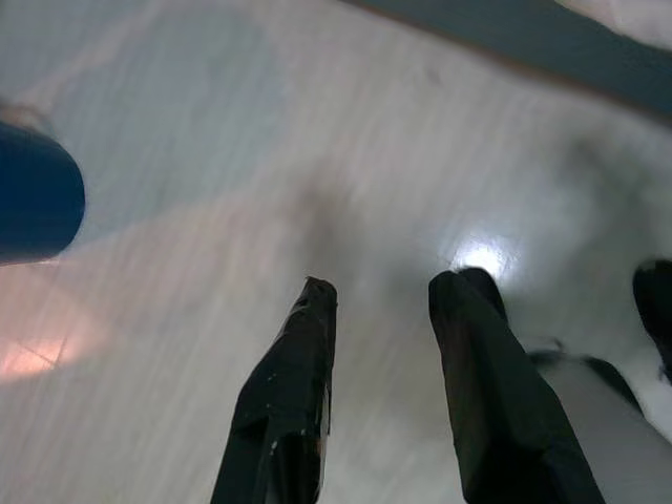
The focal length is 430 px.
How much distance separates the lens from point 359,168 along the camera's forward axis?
0.634 metres

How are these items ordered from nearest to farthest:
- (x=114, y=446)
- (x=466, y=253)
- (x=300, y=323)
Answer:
(x=300, y=323) → (x=466, y=253) → (x=114, y=446)

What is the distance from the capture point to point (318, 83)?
0.641m

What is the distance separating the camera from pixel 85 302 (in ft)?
2.455

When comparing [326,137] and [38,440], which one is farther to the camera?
[38,440]

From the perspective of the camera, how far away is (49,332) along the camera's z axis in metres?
0.764

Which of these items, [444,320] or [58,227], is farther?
[58,227]

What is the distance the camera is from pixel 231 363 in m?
0.689

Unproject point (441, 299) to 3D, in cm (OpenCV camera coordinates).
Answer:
(2.3, 1.1, 9.8)

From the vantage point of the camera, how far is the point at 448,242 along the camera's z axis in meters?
0.610

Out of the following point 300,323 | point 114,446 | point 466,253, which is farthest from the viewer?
point 114,446

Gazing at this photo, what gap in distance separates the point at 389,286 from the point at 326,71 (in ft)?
1.080

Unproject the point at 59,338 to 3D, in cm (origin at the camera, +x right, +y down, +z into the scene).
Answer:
(-49.4, 15.2, 75.9)

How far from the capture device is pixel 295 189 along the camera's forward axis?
2.153 ft

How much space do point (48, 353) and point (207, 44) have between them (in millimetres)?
595

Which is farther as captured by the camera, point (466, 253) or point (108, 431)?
point (108, 431)

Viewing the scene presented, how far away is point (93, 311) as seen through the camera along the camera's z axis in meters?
0.745

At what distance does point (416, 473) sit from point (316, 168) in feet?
1.543

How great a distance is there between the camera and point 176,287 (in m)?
0.706

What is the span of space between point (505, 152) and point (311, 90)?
294 mm

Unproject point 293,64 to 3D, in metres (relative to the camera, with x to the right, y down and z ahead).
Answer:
(-0.068, -0.283, 0.647)

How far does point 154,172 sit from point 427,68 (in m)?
0.459

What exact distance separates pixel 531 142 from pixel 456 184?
112 mm
